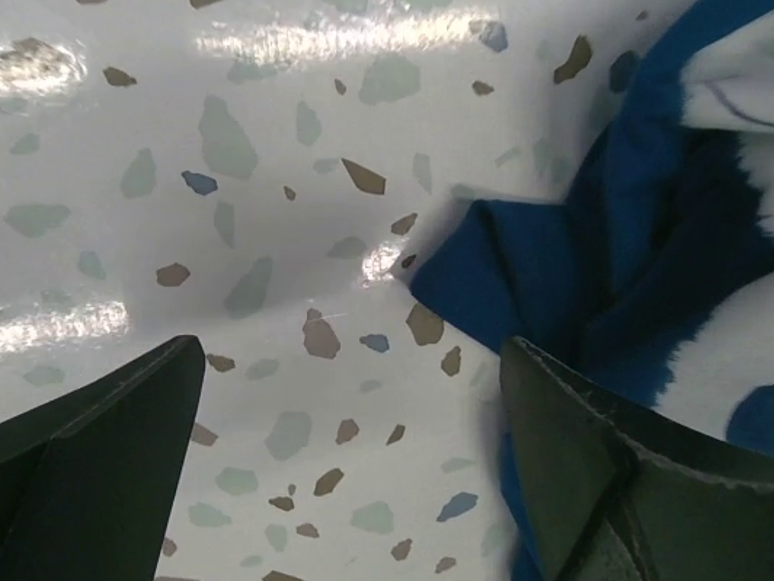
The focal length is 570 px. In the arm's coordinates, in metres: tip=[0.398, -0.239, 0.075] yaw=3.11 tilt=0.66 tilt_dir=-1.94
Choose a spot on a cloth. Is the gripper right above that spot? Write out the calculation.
Cloth: pixel (680, 277)
Going straight down, the gripper lands at: (316, 289)
Error right in the picture: about 0.115 m
Error up in the picture: about 0.009 m
Picture right, in the arm's axes = (cos(yaw), sin(yaw)) = (cos(3.11), sin(3.11)) = (-1.000, 0.032)
Picture up, in the arm's axes = (-sin(yaw), cos(yaw)) = (-0.032, -1.000)
Move = error right * picture right + error up * picture up = 0.115 * (-1.000, 0.032) + 0.009 * (-0.032, -1.000) = (-0.115, -0.005) m
New position = tip + move = (0.398, -0.239) + (-0.115, -0.005) = (0.283, -0.244) m
Distance to move = sqrt((-0.115)^2 + (-0.005)^2) = 0.115 m
Lined up (within 0.02 m)? 0.115 >= 0.02, so no
